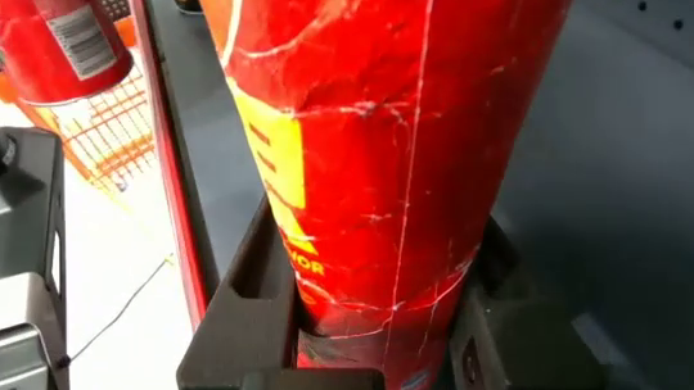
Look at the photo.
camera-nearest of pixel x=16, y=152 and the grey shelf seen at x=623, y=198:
The grey shelf seen at x=623, y=198
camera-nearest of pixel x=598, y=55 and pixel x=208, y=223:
Pixel x=208, y=223
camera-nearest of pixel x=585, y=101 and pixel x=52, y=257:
Pixel x=585, y=101
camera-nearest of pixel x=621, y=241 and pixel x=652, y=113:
Pixel x=621, y=241
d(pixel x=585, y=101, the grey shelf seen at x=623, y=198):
7.1 centimetres
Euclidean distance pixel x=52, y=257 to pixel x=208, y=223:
26.4 centimetres
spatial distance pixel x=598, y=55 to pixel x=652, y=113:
5.6 centimetres
